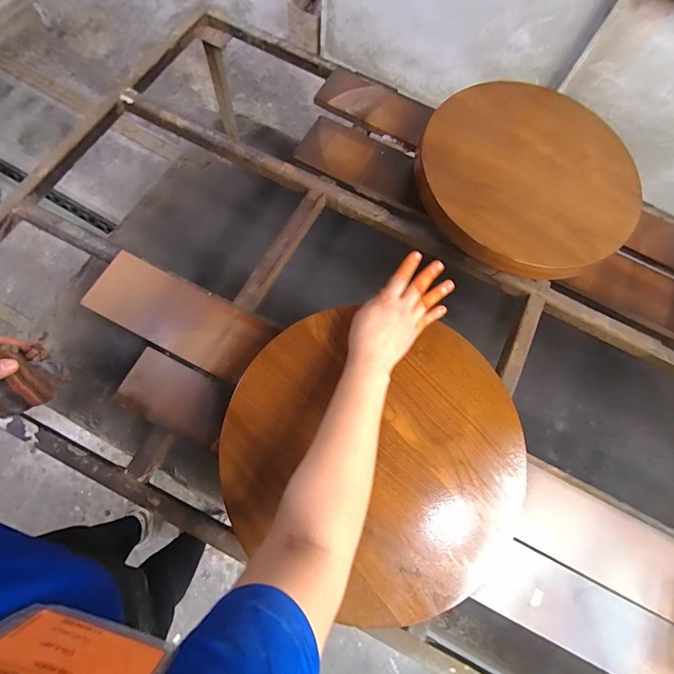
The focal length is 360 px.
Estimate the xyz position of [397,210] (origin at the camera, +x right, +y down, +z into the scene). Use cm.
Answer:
(12.2, -25.4, 73.5)

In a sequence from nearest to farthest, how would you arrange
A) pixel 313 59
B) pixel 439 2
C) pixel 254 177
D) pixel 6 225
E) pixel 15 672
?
1. pixel 15 672
2. pixel 6 225
3. pixel 313 59
4. pixel 254 177
5. pixel 439 2

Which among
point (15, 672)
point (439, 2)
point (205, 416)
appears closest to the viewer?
point (15, 672)

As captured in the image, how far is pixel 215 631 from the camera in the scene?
0.762 ft

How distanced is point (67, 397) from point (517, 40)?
6.273 feet

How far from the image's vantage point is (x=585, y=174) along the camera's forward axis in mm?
653

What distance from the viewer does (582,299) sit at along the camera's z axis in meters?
0.709

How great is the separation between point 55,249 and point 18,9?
0.823 metres

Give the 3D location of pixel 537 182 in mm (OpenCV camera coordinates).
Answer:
(357, -273, 650)

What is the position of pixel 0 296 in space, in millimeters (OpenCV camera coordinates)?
(-1272, -153, 1368)

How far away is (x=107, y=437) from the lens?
0.873 meters

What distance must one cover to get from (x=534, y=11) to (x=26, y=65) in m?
2.247

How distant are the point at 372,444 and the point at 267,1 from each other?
8.316ft

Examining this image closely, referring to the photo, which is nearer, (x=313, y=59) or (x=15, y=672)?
(x=15, y=672)

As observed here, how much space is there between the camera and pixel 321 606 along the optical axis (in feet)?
0.961

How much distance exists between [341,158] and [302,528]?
27.16 inches

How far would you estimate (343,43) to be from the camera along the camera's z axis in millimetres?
1706

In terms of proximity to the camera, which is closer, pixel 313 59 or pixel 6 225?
pixel 6 225

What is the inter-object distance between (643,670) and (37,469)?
160.8 centimetres

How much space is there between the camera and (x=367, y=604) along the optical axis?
42.2 centimetres

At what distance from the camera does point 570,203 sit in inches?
25.01

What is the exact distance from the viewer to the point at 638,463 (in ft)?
3.017

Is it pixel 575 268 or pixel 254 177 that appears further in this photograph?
pixel 254 177
